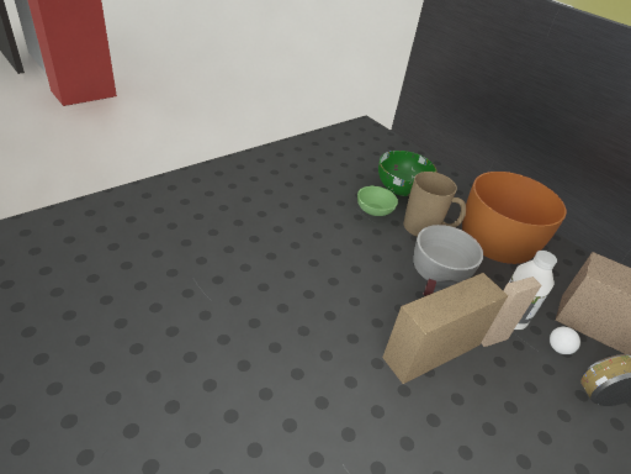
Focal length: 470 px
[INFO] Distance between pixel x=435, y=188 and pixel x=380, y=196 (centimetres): 11.8
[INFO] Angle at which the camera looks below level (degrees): 40
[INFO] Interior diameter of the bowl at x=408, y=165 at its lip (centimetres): 12.1
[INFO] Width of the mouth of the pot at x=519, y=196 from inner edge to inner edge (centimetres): 16.7
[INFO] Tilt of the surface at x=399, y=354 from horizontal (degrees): 90
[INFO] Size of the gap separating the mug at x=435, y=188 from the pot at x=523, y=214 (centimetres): 1.2
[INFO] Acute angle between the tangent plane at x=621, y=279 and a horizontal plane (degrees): 0
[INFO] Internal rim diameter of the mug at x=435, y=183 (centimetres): 7.7
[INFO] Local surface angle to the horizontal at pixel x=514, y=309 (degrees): 90
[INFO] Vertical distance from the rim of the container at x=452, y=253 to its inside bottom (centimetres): 4.5
